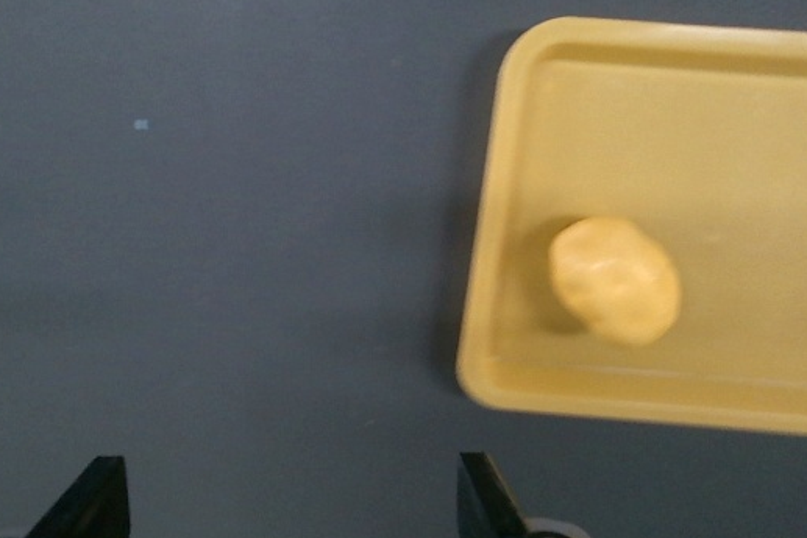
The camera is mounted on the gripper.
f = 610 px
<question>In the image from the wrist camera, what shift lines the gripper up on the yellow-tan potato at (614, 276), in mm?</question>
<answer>right by 183 mm; up by 39 mm</answer>
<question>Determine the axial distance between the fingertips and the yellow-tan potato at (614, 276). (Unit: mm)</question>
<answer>~210 mm</answer>
